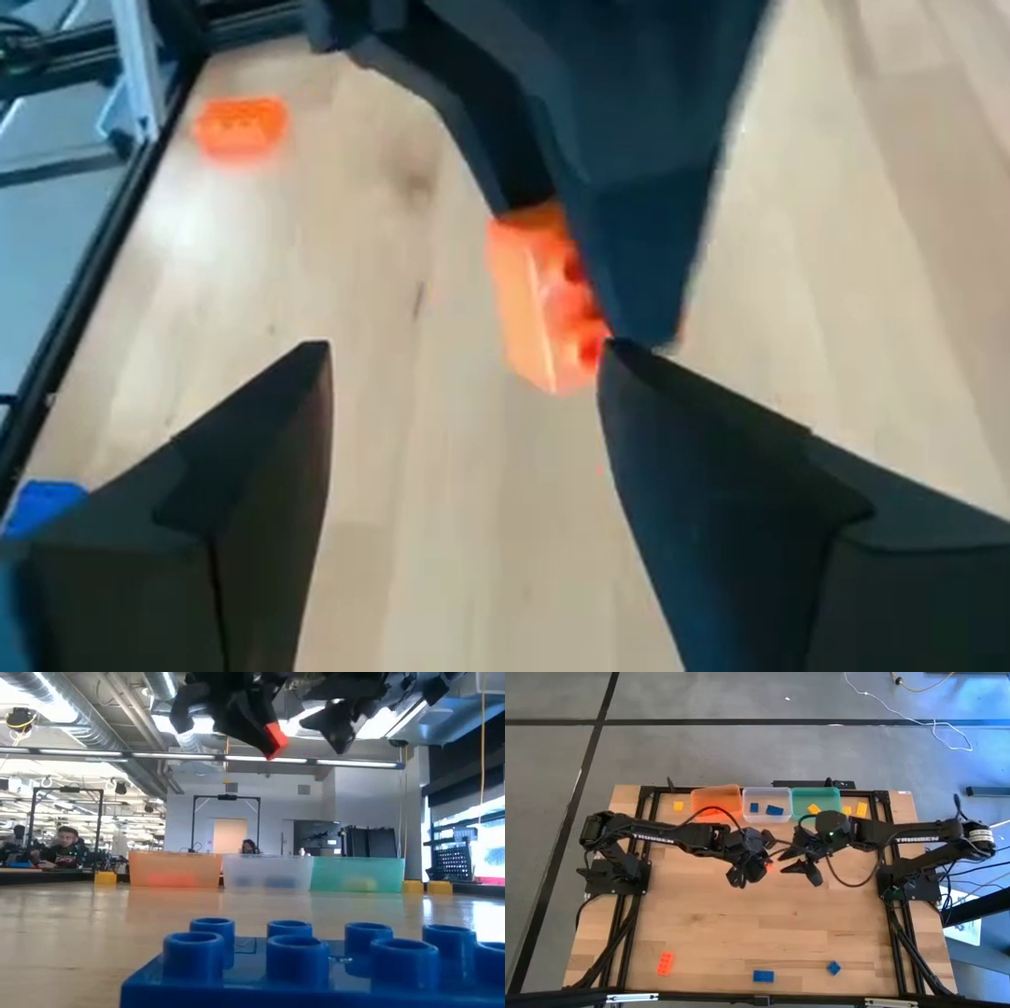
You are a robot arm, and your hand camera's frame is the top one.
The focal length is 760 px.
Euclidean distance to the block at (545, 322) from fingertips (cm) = 4.6
